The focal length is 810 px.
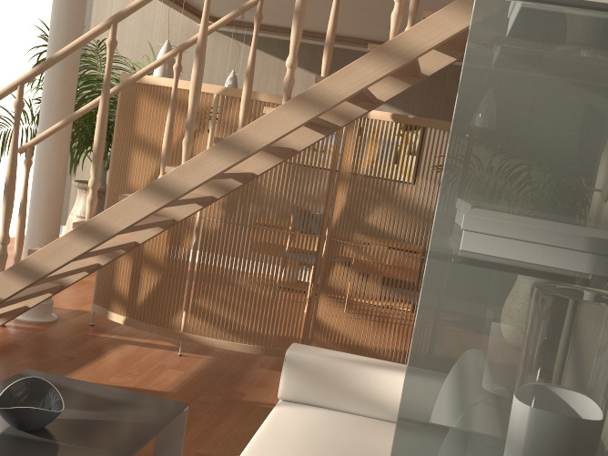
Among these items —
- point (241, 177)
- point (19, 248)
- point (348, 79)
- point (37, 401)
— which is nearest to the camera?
point (37, 401)

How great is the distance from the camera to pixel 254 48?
179 inches

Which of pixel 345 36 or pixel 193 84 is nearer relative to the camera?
pixel 193 84

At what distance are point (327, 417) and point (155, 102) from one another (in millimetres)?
2603

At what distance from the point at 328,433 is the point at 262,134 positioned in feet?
4.63

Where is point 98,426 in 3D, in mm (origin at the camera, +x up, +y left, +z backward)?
(-699, 723, -2824)

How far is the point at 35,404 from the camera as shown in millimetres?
2825

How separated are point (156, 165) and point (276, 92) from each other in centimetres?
346

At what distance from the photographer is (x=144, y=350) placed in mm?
4903

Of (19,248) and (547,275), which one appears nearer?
(547,275)

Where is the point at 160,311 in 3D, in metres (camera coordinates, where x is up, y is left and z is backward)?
(-0.51, 0.88, -4.94)

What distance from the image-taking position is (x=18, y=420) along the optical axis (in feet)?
8.50

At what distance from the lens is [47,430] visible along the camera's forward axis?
272cm

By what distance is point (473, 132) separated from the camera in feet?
3.14

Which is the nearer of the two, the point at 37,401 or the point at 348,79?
the point at 37,401

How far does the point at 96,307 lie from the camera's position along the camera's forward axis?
5.22 metres

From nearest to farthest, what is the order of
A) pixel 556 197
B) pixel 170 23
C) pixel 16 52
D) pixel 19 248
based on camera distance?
1. pixel 556 197
2. pixel 19 248
3. pixel 16 52
4. pixel 170 23

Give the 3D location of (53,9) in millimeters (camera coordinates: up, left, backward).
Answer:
(1332, 1531, -5011)

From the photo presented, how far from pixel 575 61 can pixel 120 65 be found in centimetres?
797

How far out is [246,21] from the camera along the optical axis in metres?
8.06

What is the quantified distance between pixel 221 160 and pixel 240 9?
4.17 ft

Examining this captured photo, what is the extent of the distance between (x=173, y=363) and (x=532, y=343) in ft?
13.0

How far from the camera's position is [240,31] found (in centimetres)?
817
